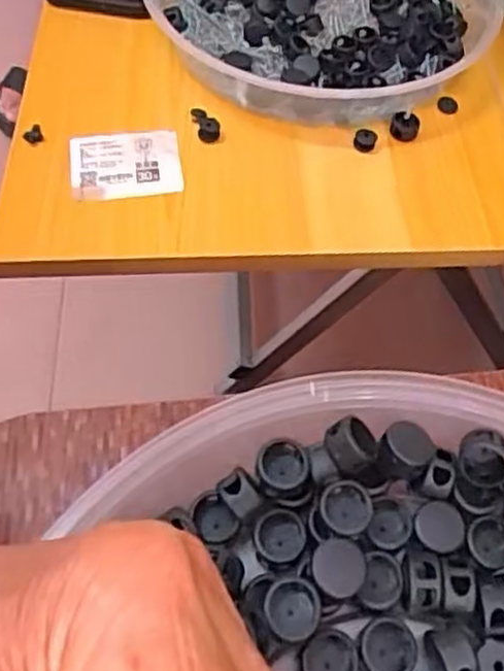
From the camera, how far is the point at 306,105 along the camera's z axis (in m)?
0.42

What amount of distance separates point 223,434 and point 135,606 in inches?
4.36

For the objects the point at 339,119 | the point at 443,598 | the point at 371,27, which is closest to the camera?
the point at 443,598

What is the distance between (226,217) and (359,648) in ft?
0.91

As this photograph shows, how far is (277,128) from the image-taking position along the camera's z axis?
0.43m

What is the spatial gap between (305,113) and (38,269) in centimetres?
17.3

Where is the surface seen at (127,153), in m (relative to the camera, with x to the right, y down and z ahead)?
(-0.070, -0.103, 0.414)

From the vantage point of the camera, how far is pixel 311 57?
44.3cm

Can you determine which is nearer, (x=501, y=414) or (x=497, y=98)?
(x=501, y=414)

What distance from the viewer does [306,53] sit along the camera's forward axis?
44.4 cm

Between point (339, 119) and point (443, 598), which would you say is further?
point (339, 119)

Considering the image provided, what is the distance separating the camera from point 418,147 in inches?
16.70

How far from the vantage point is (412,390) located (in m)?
0.25

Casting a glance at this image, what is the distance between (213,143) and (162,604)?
1.075 feet

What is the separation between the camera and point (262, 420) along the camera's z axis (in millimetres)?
247

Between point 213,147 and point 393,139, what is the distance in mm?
106

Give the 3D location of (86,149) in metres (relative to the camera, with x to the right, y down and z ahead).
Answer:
(-0.093, -0.105, 0.414)

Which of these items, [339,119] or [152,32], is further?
[152,32]

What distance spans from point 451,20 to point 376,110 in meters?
0.10

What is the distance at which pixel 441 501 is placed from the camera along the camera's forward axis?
0.834 ft

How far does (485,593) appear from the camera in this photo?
0.23 m

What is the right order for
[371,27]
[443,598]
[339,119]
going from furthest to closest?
[371,27] > [339,119] > [443,598]

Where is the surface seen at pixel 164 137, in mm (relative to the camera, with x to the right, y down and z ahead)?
(-50, -114, 419)
